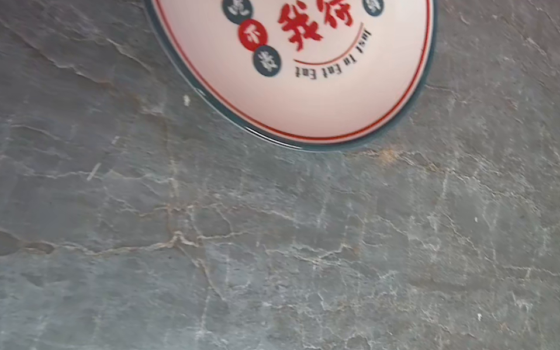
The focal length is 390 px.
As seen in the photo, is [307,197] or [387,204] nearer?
[307,197]

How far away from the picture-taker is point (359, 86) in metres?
0.272

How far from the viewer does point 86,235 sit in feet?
0.753

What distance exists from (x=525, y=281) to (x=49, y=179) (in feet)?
1.242

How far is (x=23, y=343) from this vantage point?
22.1cm

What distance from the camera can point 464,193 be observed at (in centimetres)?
31.7

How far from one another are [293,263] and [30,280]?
0.133m

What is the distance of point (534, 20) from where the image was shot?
1.161ft

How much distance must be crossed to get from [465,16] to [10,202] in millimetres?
336

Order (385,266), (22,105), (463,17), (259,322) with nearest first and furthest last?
(22,105)
(259,322)
(385,266)
(463,17)

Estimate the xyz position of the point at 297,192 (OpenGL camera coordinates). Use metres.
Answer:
(0.015, -0.011, -0.267)

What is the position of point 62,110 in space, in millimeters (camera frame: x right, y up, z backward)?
(-103, 31, -227)

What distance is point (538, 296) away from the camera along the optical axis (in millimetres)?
348

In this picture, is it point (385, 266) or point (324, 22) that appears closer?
point (324, 22)

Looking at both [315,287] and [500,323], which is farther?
[500,323]

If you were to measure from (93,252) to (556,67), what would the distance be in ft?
1.425

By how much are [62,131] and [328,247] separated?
16.2 cm

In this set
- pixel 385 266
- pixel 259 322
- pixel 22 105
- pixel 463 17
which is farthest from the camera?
pixel 463 17

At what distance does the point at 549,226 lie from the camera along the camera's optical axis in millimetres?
357

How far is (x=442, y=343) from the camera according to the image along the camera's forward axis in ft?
1.004

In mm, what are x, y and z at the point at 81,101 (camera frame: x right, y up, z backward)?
(-96, 35, -230)

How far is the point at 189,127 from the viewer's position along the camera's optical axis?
246 millimetres

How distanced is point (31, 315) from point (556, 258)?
42.4 centimetres
